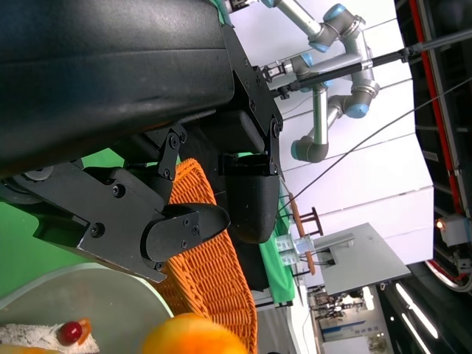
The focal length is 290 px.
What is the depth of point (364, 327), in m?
5.320
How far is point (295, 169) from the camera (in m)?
2.152
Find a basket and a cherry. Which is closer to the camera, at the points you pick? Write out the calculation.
Basket: at (205, 284), depth: about 46.0 cm
Cherry: at (69, 333), depth: about 19.0 cm
Comparison: 19.0 < 46.0
Answer: cherry
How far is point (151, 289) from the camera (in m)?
0.204
